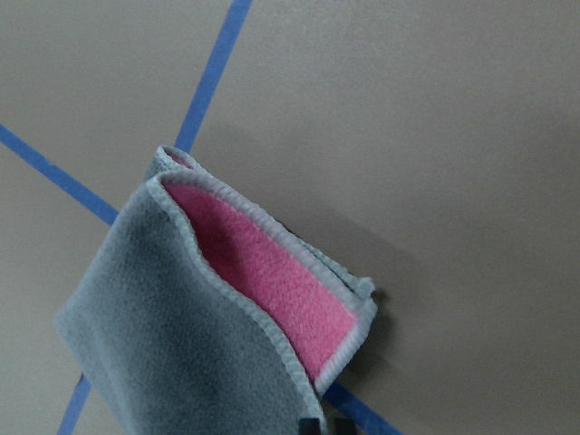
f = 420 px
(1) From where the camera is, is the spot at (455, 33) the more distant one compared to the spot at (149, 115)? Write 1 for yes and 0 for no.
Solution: 0
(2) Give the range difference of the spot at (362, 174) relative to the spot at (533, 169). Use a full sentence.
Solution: Seen from the camera, the spot at (362, 174) lies further off than the spot at (533, 169) by about 2.5 cm.
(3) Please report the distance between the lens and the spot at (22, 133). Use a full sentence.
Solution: The spot at (22, 133) is at a depth of 25.7 cm.
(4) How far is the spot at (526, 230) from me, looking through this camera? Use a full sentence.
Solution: From where the picture was taken, the spot at (526, 230) is about 14.3 cm away.
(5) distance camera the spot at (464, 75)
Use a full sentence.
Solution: The depth of the spot at (464, 75) is 15.0 cm.
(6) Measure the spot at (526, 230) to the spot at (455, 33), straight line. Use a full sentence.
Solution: The spot at (526, 230) and the spot at (455, 33) sit about 7.5 cm from each other.
